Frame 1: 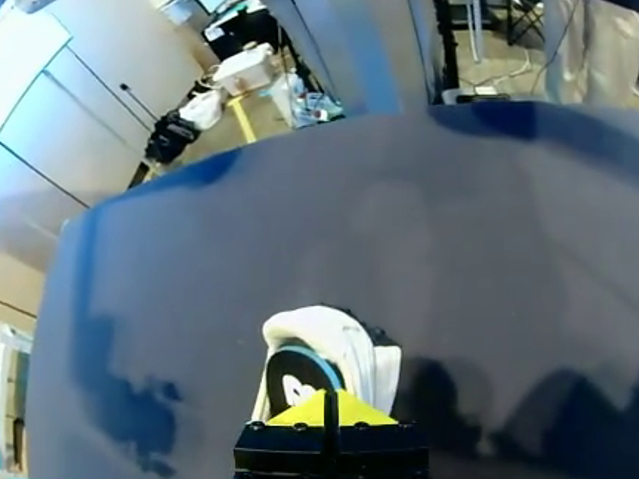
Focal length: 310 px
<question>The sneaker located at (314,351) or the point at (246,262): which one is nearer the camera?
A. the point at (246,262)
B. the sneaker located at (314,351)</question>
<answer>B</answer>
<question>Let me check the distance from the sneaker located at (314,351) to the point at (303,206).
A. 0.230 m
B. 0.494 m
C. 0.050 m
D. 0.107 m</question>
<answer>A</answer>
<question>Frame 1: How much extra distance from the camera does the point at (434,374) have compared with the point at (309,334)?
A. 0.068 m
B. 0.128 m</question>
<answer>A</answer>
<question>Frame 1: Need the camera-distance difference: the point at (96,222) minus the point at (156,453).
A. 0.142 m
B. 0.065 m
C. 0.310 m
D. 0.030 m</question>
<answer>C</answer>
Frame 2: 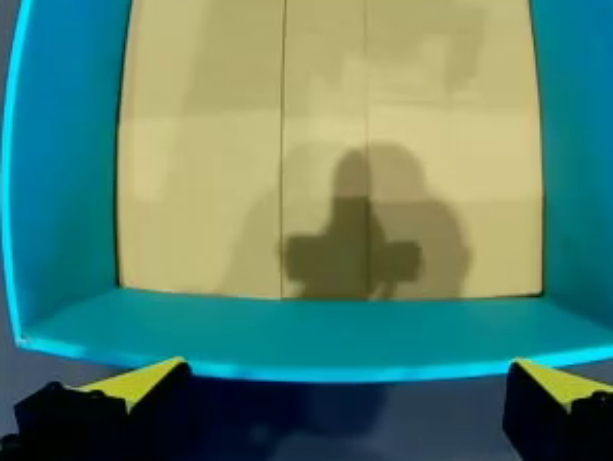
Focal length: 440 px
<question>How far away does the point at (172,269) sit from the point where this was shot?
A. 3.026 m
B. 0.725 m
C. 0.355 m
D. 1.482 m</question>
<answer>C</answer>
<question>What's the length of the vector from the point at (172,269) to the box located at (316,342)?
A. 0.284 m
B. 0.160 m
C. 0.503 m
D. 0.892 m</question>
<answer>B</answer>
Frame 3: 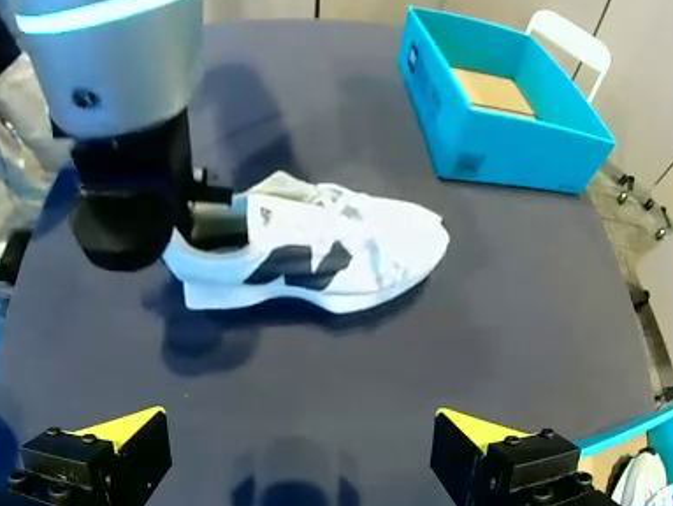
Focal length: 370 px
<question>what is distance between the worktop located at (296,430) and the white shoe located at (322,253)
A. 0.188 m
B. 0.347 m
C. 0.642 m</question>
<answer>A</answer>
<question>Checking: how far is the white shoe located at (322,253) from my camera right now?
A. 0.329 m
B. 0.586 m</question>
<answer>A</answer>
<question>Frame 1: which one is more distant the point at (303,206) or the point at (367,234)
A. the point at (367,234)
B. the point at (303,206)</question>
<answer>B</answer>
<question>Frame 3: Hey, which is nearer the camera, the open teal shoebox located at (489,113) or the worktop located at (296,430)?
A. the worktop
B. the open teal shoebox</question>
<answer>A</answer>
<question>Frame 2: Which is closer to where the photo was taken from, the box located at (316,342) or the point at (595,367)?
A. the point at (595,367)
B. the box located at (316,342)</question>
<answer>B</answer>
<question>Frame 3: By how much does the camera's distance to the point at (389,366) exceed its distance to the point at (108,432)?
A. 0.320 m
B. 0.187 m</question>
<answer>A</answer>
